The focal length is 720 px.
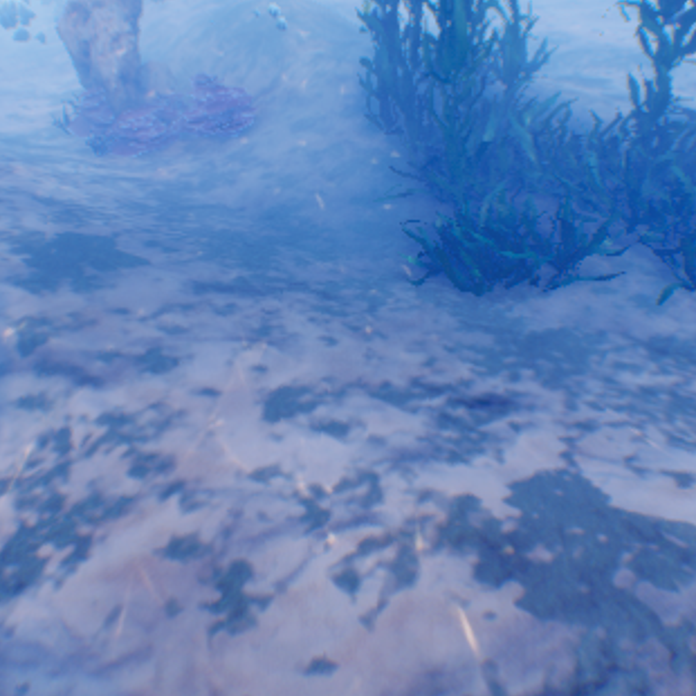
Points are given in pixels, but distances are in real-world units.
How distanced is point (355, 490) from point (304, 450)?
0.51 metres

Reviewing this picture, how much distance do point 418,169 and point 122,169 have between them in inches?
200

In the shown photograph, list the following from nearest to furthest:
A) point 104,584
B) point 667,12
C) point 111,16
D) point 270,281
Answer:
point 104,584 → point 270,281 → point 667,12 → point 111,16

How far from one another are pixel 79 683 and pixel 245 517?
1.14m

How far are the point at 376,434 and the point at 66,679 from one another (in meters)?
2.23

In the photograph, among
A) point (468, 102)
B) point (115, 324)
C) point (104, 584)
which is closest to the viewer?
point (104, 584)

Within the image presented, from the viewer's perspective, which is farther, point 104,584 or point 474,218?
point 474,218

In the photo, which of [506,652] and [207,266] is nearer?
[506,652]

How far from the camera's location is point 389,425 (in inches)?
199

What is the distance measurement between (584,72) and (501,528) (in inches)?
501

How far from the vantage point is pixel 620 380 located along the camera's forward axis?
19.9ft

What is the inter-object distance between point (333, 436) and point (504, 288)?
3608 millimetres

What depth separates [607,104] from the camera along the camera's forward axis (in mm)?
11760

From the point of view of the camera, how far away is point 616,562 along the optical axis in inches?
154

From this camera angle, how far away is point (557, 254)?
7.51 metres

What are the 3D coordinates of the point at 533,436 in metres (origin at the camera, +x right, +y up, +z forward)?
(1.22, -0.54, 5.00)

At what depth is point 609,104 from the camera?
11.8 metres

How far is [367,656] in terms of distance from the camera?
3619 mm

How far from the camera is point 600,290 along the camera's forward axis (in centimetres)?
777

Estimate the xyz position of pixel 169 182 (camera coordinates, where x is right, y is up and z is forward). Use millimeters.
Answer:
(-2885, 2691, 11173)

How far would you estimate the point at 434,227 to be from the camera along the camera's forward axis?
9079 mm

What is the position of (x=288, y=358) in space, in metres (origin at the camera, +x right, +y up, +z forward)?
(-0.49, -0.04, 5.83)

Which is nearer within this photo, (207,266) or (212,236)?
(207,266)
